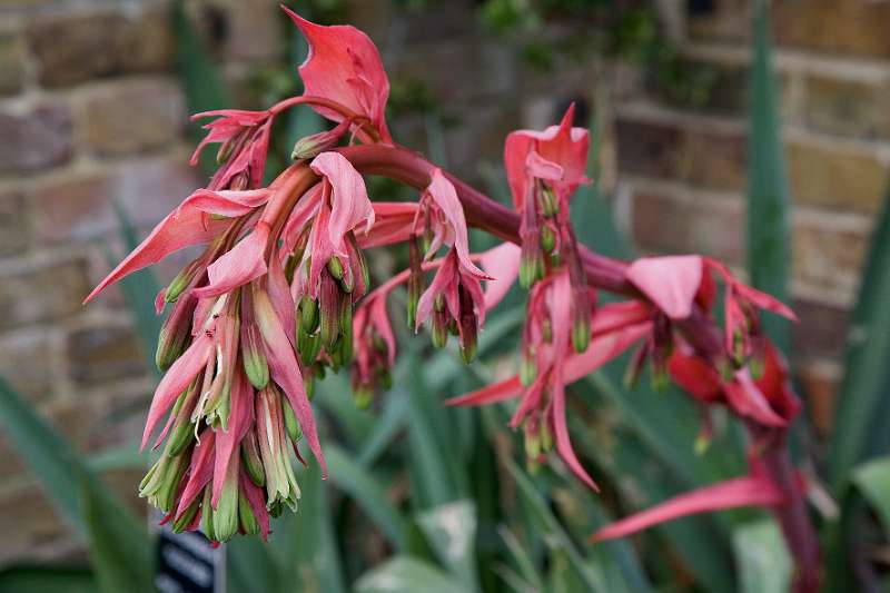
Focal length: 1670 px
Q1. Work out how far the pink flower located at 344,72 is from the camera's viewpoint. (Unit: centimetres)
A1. It's about 67 cm away.

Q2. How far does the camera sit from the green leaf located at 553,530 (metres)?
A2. Close to 0.96 m.

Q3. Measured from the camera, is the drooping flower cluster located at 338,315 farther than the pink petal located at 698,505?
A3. Nope

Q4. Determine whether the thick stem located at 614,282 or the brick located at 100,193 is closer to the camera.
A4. Looks like the thick stem.

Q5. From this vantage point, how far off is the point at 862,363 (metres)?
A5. Looks like 1.25 m.

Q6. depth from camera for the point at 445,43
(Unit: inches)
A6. Its depth is about 66 in.

